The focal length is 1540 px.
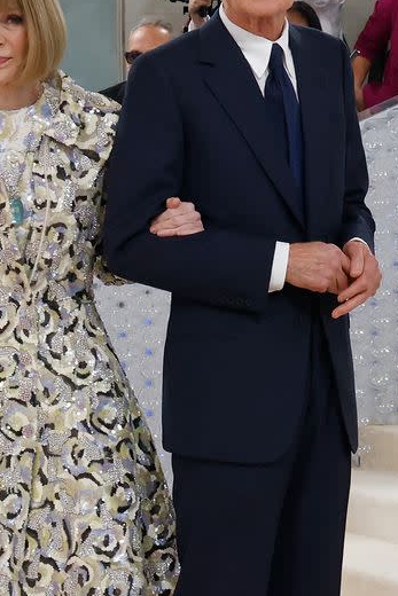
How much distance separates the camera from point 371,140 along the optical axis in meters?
5.12

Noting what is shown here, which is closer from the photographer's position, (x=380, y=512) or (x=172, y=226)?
(x=172, y=226)

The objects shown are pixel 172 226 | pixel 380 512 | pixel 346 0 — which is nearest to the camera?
pixel 172 226

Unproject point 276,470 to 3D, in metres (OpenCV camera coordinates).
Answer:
(0.12, 0.26, 2.30)

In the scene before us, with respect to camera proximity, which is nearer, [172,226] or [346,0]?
[172,226]

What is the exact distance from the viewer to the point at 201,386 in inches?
90.4

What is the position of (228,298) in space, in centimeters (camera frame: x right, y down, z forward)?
(4, 0, 228)

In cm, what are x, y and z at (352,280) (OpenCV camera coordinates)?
(23, -3, 233)

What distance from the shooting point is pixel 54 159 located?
242cm

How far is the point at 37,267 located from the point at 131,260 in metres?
0.19

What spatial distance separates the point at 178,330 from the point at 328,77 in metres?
0.47

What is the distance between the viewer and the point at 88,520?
2353 millimetres

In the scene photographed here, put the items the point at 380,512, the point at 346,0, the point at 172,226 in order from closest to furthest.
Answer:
1. the point at 172,226
2. the point at 380,512
3. the point at 346,0

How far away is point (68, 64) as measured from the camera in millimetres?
7414

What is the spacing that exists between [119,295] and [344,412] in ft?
8.24

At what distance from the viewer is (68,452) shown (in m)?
2.37

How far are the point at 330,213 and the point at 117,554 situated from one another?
62 cm

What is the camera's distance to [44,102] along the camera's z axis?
8.05 feet

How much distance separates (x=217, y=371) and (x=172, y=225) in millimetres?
228

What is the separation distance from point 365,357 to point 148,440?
2.71m

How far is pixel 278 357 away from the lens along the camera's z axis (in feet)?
7.55

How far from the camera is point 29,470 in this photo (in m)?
2.37

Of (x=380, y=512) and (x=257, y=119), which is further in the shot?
(x=380, y=512)
